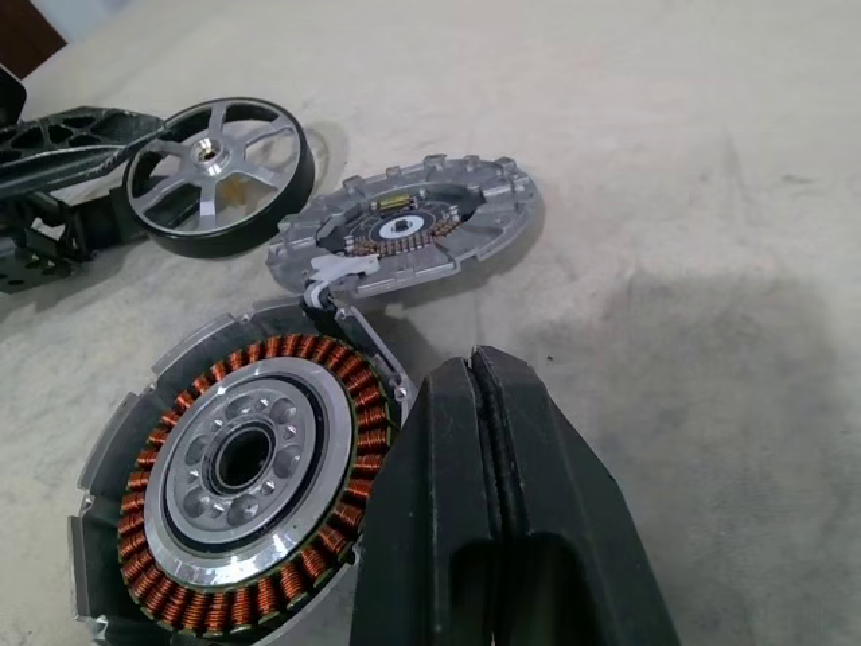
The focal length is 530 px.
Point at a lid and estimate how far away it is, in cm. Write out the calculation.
Pixel: (409, 241)
Endpoints: (268, 263), (535, 190)
Size in the image = √((535 − 268)² + (263 − 190)²) = 277 px
Physical size ≈ 8.6 cm
Depth = focal length × physical size / size in the image = 530 × 8.6 / 277 = 16.5 cm
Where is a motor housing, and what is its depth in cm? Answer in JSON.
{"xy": [242, 473], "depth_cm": 13.2}
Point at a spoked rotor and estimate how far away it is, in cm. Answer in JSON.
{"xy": [222, 174], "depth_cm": 23.1}
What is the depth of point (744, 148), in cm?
15.8
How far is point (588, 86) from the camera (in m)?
0.203
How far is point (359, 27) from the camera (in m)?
0.318
